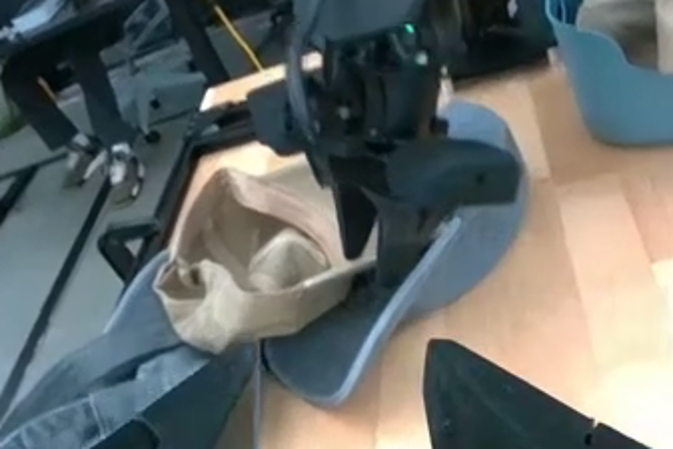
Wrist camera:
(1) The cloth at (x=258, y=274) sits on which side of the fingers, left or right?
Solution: left
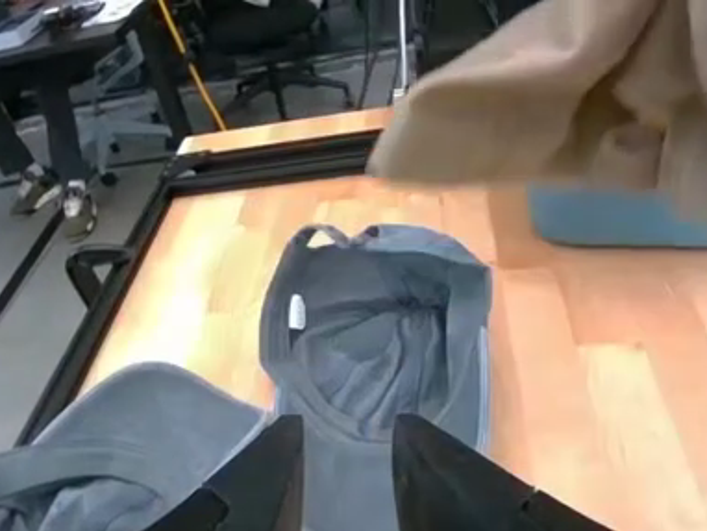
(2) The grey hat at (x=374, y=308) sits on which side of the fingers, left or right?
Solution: right
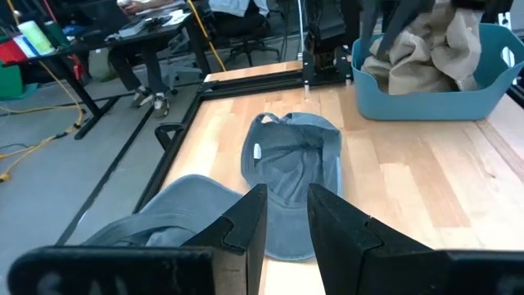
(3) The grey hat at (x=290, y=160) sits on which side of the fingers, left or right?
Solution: right
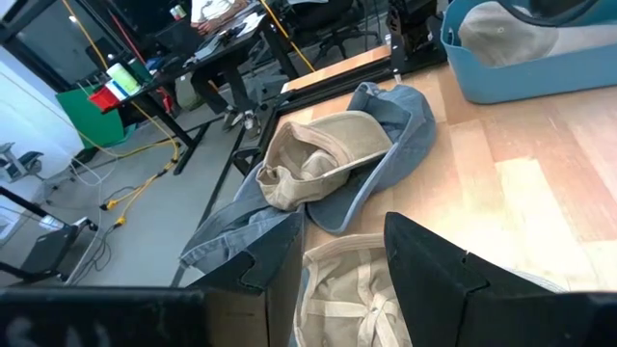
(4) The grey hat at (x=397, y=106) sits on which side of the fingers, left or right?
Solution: right
